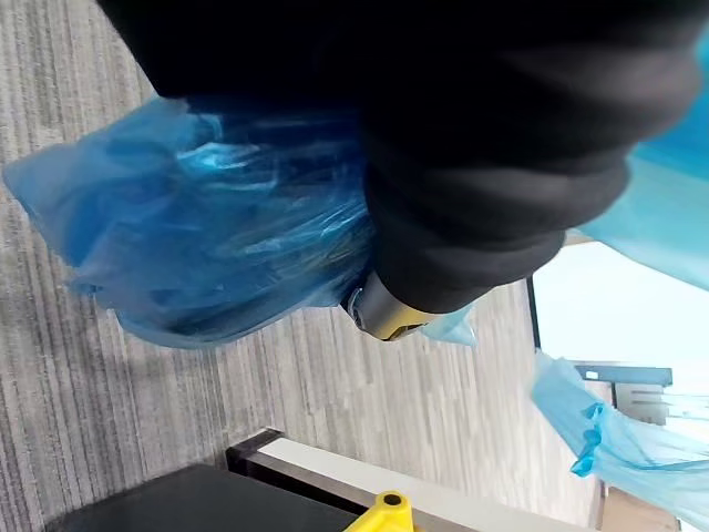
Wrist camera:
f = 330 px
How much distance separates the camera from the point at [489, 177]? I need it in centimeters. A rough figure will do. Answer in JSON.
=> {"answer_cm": 6}
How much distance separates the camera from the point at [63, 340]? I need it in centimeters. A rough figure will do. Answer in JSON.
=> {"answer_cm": 52}
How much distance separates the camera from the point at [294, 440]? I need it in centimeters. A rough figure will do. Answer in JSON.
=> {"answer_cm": 81}
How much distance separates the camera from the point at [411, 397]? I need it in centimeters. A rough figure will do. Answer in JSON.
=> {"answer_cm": 117}
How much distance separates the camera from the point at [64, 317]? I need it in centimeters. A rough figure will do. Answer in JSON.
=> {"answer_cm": 53}
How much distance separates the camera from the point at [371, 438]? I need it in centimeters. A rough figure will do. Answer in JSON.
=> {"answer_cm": 100}
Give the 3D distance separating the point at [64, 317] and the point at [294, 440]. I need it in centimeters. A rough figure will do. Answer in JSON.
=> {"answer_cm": 53}
